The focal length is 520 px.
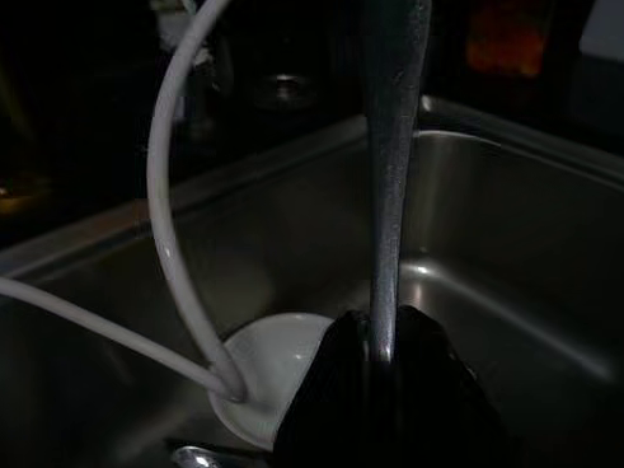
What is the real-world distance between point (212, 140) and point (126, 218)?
0.10 metres

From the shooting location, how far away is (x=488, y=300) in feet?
1.57

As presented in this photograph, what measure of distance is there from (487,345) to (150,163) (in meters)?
0.33

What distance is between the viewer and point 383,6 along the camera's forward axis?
0.320ft

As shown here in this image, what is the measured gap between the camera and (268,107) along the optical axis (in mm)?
453

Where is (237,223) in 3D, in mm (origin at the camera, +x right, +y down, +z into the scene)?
(-53, -8, 377)

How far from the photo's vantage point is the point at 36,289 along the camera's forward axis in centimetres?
28.3

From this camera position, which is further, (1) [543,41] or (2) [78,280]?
(1) [543,41]

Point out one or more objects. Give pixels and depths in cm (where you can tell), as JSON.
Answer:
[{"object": "small white dish", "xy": [271, 368]}, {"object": "metal utensil", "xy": [392, 132], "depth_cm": 9.5}]

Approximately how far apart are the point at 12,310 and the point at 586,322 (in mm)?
421

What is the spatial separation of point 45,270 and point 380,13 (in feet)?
0.87

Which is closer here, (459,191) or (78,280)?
(78,280)

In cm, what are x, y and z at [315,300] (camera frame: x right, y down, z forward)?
(0.4, 6.0, 46.4)

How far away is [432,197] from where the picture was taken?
487mm

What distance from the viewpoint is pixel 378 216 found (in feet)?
0.32

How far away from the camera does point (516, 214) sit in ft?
1.42

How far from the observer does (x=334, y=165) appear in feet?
1.35
